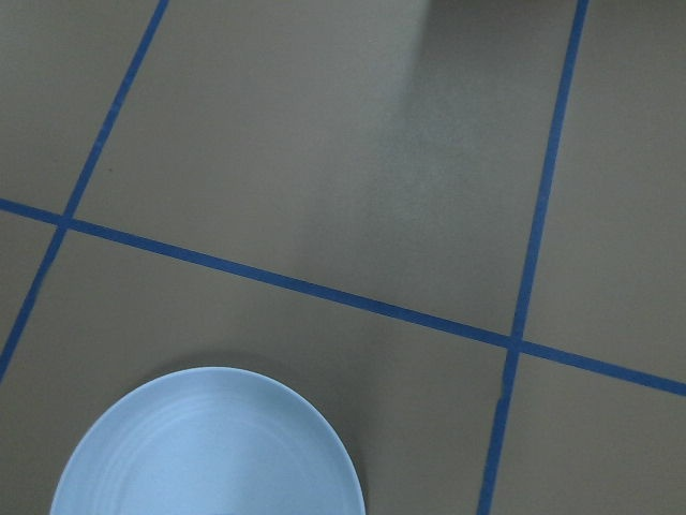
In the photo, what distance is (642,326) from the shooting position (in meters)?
0.410

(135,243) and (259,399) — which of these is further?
(135,243)

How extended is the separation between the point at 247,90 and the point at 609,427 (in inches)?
16.85

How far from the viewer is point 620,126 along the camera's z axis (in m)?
0.453

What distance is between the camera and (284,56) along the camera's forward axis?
47.9 centimetres

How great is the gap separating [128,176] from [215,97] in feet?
0.362

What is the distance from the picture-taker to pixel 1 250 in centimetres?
43.7

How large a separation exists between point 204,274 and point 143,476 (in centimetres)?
16.6

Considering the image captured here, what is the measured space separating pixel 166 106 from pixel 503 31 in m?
0.331

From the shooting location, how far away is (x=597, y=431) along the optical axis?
390 mm

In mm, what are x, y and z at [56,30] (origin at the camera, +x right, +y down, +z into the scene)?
(-288, -225, 493)

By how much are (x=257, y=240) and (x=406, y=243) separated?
0.428 feet

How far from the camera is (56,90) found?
18.76 inches

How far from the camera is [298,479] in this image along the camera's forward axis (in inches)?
15.14

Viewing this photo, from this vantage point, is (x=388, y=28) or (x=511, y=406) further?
(x=388, y=28)

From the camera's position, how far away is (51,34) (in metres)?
0.492

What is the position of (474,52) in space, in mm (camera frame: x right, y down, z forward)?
(124, -195, 475)

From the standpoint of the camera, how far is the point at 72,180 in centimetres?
45.3

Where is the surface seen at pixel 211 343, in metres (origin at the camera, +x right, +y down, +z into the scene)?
(-0.111, 0.074, 0.416)

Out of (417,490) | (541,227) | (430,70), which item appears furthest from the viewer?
(430,70)

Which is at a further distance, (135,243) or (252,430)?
(135,243)

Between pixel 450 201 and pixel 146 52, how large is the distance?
12.93 inches

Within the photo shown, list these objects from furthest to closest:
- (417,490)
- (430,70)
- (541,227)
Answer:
1. (430,70)
2. (541,227)
3. (417,490)
